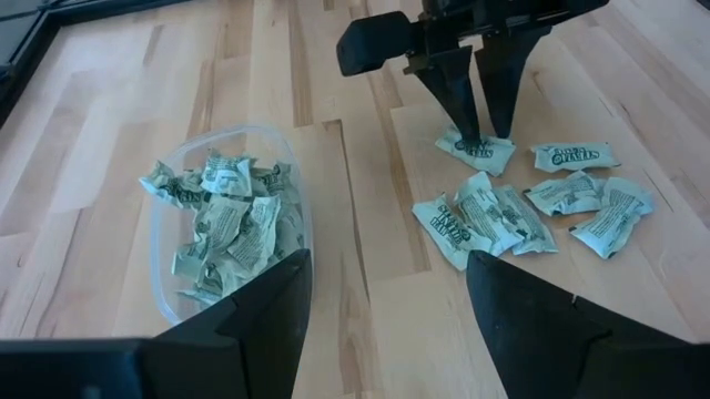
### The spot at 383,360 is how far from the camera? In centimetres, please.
Roughly 20.8 cm from the viewpoint.

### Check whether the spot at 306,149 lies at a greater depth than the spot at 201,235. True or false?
true

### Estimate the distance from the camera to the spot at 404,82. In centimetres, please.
About 33.2 cm.

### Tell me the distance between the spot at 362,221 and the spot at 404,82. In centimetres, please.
I get 15.0 cm.

